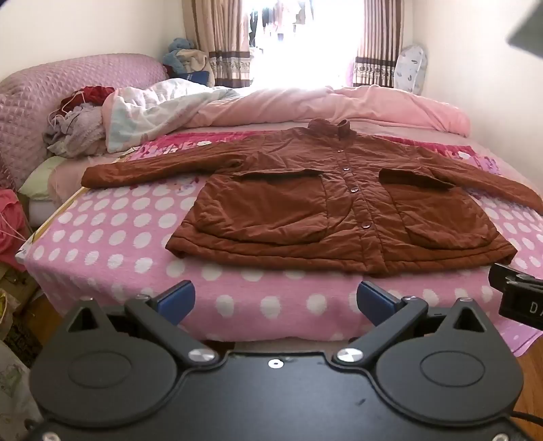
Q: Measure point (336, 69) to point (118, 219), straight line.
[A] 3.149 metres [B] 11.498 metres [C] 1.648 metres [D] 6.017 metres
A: A
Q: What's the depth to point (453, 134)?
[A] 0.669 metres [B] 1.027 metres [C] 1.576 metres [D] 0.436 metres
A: B
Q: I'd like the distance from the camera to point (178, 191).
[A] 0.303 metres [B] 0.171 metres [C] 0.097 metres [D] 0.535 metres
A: D
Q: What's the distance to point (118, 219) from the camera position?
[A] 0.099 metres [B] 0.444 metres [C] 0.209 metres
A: B
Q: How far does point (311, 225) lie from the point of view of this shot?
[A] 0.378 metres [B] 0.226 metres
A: A
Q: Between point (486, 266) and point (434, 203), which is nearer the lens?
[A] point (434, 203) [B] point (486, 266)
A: B
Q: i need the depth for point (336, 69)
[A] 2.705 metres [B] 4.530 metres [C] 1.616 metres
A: A
